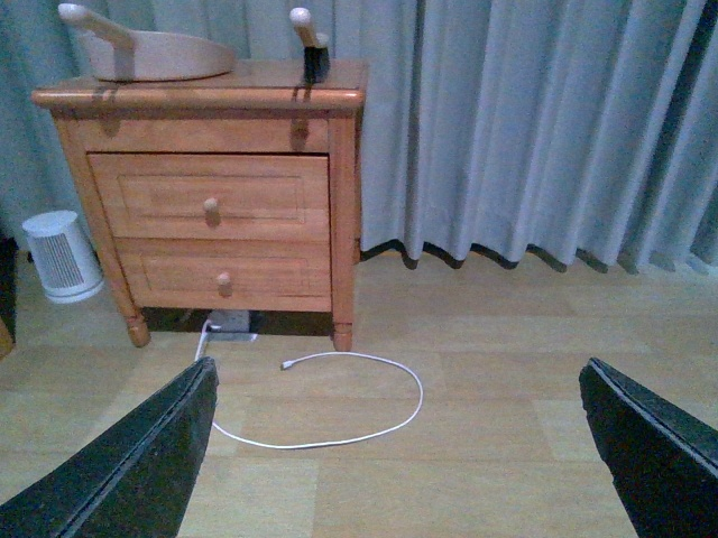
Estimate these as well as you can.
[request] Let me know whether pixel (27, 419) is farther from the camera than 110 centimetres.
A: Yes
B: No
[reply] B: No
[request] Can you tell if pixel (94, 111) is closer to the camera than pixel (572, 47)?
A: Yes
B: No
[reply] A: Yes
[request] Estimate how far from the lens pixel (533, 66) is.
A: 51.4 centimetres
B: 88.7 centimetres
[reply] B: 88.7 centimetres
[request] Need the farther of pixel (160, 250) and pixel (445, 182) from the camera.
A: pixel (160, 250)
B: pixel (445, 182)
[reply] B: pixel (445, 182)
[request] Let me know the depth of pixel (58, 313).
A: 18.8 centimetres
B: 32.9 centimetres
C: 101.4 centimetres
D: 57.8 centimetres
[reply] C: 101.4 centimetres
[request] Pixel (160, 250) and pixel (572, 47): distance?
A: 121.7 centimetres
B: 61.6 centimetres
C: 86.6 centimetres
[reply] C: 86.6 centimetres
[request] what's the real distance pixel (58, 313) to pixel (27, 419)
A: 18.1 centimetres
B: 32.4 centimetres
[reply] B: 32.4 centimetres
